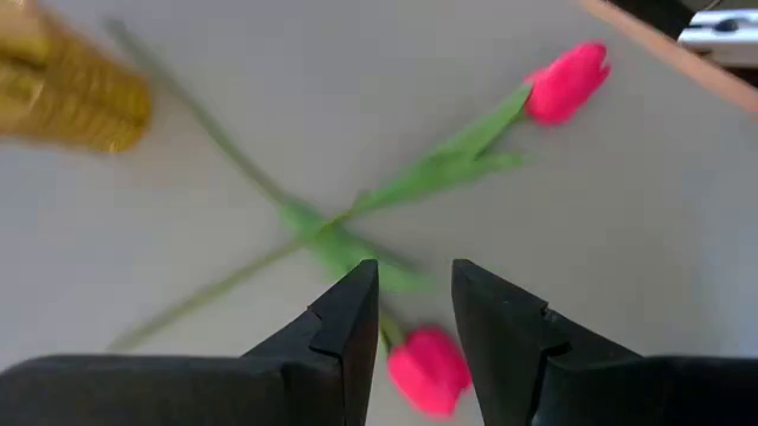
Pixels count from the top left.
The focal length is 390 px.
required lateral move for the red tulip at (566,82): Right
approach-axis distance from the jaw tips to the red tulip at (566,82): 10.9 cm
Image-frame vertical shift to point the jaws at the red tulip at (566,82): Up
